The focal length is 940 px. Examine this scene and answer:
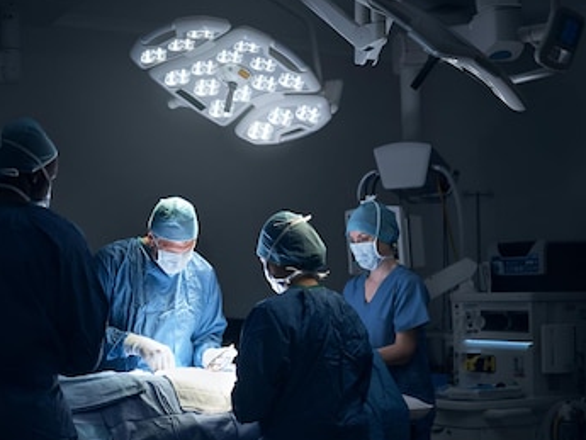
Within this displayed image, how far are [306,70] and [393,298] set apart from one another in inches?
41.0

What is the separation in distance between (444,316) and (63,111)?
2.16 meters

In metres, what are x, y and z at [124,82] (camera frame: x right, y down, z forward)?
(-0.80, -0.65, 4.44)

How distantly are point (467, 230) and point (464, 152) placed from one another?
0.41 meters

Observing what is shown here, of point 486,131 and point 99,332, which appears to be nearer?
point 99,332

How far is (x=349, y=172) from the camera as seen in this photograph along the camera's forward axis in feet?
16.9

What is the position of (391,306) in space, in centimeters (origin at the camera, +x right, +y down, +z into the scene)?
(36, 32, 343)

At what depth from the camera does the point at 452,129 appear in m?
5.08

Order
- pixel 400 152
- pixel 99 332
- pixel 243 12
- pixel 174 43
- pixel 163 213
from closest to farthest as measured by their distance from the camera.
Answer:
1. pixel 99 332
2. pixel 174 43
3. pixel 163 213
4. pixel 400 152
5. pixel 243 12

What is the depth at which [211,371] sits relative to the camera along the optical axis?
2853mm

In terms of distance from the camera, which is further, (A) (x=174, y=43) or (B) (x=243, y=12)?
(B) (x=243, y=12)

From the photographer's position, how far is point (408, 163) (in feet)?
12.1

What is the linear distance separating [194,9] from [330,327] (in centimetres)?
234

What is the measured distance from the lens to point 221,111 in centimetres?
287

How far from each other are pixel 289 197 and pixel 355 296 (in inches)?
55.0

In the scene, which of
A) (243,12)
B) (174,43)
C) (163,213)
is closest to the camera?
(174,43)

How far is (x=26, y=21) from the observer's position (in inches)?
160

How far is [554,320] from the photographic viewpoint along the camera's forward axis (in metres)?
3.75

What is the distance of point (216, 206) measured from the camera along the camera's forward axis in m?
4.69

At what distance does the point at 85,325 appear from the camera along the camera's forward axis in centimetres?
206

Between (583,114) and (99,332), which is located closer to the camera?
(99,332)

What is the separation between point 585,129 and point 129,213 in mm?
2138

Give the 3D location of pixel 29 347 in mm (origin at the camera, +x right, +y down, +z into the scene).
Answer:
(-563, 272, 1962)
